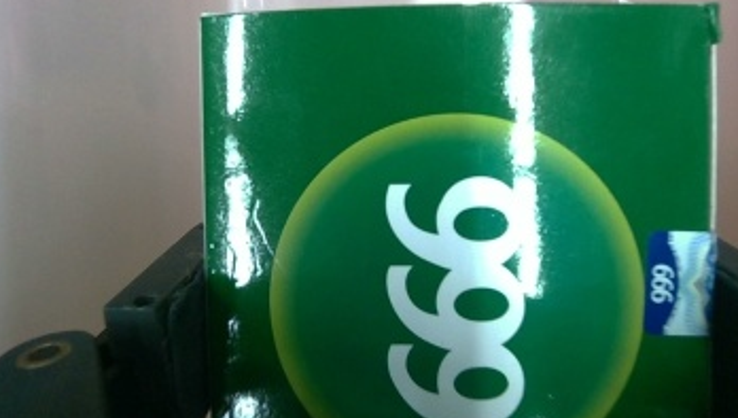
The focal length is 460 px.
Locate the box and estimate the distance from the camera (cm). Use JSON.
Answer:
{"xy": [329, 119], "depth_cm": 6.8}

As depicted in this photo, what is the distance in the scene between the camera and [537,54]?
64mm

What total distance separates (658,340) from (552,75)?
0.043m

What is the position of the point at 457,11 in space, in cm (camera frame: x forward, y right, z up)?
(6.4, 1.3, 2.8)

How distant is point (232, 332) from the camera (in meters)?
0.073

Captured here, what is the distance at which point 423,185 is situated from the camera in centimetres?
6.7

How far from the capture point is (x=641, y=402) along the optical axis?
0.220ft

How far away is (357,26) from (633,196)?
0.154ft

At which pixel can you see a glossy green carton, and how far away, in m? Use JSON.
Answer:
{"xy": [459, 228], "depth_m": 0.067}

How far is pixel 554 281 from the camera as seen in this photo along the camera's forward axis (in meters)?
0.066

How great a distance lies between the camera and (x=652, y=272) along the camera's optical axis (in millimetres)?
66

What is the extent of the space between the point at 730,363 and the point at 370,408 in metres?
0.055

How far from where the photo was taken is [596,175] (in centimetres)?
6.5

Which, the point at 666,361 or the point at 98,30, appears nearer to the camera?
the point at 666,361

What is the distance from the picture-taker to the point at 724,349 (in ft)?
0.218

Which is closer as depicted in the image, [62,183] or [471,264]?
[471,264]

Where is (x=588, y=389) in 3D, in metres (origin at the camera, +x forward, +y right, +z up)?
(0.067, 0.033, -0.027)

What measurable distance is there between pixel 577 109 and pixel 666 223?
22 mm
